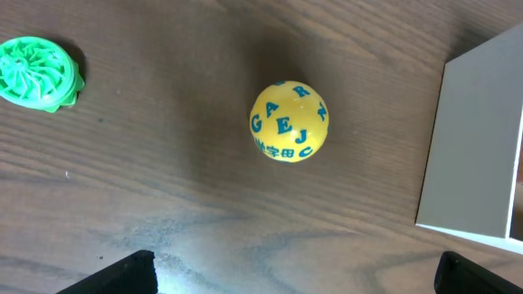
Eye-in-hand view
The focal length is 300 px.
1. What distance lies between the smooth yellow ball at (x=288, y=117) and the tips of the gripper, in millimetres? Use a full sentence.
From the end effector fingertips to the smooth yellow ball at (x=288, y=117) it is 137 mm.
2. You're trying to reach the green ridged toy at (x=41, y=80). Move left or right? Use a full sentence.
In the photo, the green ridged toy at (x=41, y=80) is found to the left of the gripper.
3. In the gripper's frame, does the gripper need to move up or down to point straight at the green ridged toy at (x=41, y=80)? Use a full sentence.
In the end effector's frame, pointing straight at the green ridged toy at (x=41, y=80) requires the gripper to move up.
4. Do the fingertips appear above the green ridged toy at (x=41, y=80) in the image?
No.
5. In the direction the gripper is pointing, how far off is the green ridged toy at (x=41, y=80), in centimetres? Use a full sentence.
The axial distance from the jaws to the green ridged toy at (x=41, y=80) is 14.4 cm.
